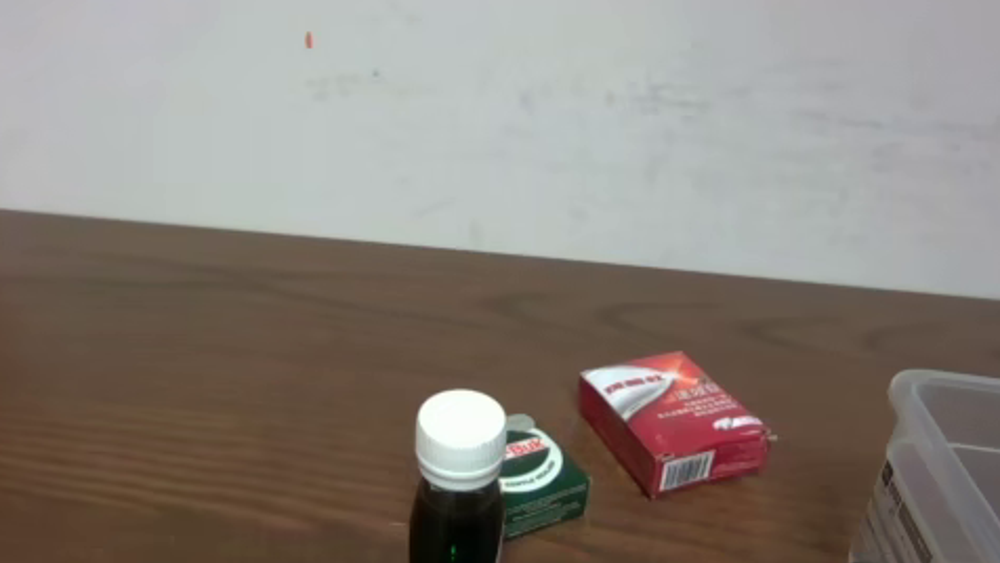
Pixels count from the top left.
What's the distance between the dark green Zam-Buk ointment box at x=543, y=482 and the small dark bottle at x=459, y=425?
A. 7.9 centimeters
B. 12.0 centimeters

B

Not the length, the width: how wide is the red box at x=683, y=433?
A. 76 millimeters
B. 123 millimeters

A

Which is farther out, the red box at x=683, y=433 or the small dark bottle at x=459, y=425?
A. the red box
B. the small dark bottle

A

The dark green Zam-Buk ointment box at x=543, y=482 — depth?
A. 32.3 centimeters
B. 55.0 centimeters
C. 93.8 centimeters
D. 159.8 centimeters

A

